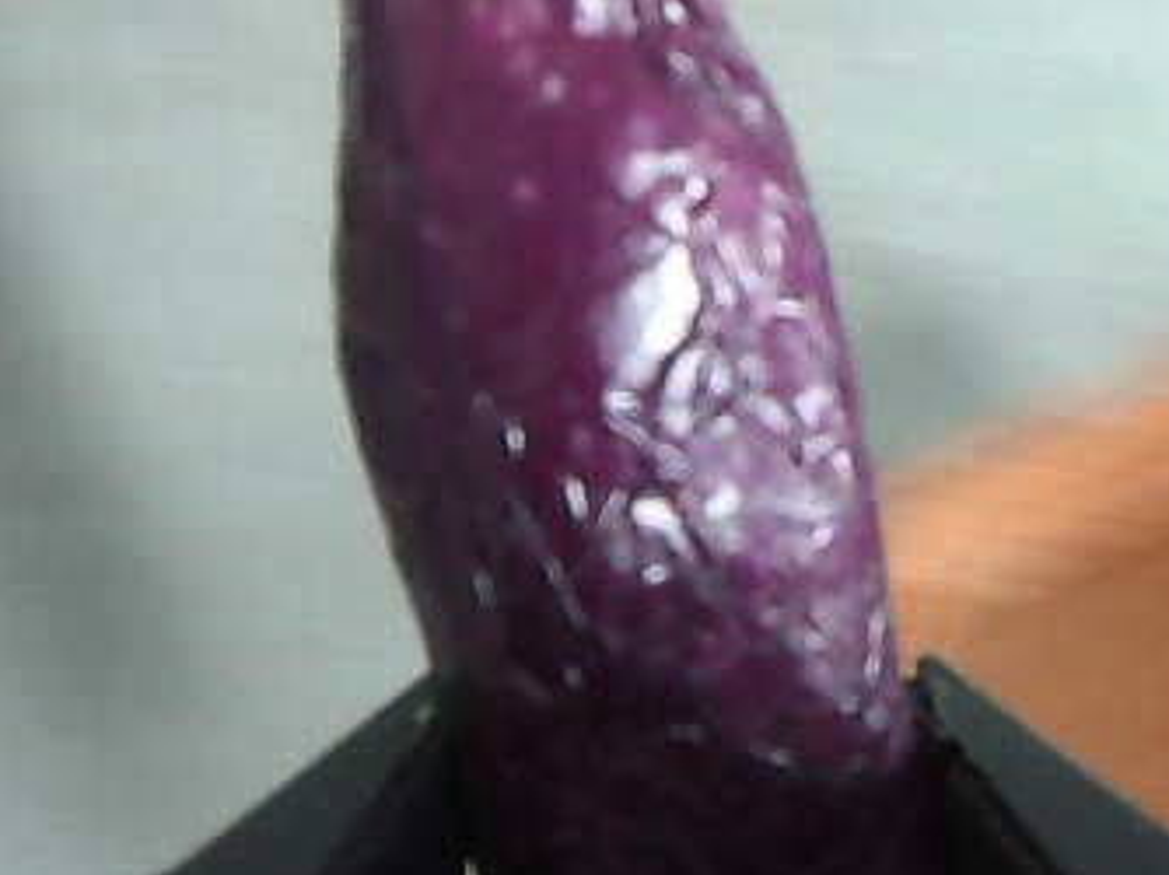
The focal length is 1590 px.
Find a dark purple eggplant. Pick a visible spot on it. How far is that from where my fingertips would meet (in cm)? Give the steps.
Where the fingertips would meet: at (690, 712), depth ≈ 13.3 cm
Dark purple eggplant: at (589, 334), depth ≈ 9.7 cm
Forward = object depth - fingertip depth = 9.7 - 13.3 = -3.6 cm
Right of the fingertips ≈ -0.6 cm
Down from the fingertips ≈ -3.0 cm
Total distance = sqrt(forward^2 + right^2 + down^2) = sqrt((-3.6)^2 + (-0.6)^2 + (-3.0)^2) = 4.7 cm
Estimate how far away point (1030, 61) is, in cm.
67.3
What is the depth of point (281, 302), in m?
0.44
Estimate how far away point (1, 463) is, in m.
0.38
